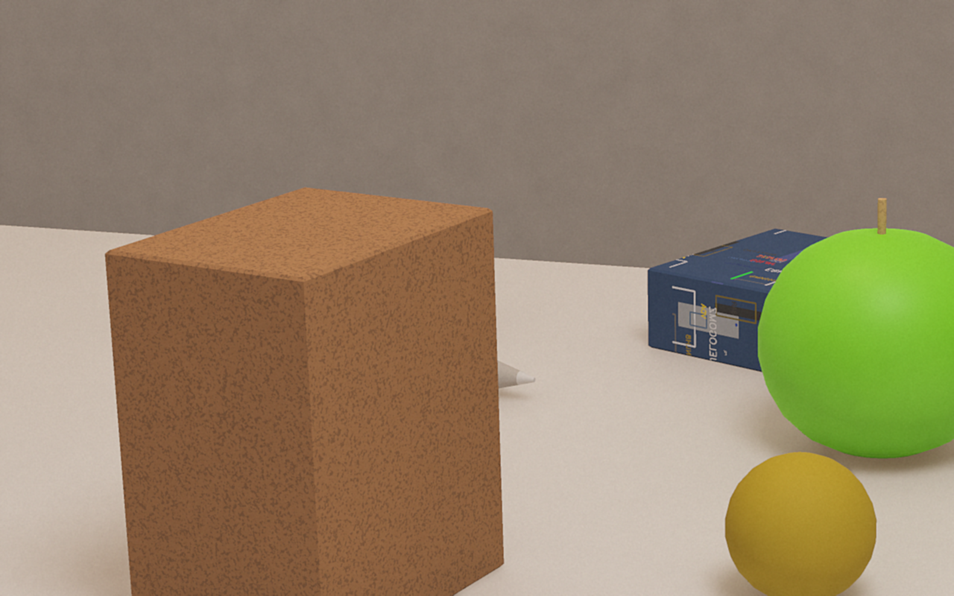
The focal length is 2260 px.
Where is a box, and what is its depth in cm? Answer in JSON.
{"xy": [310, 399], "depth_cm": 50.8}
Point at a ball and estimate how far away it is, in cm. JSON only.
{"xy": [800, 526], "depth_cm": 53.7}
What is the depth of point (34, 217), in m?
4.46
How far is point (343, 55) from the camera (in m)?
4.08
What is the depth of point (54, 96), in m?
4.37
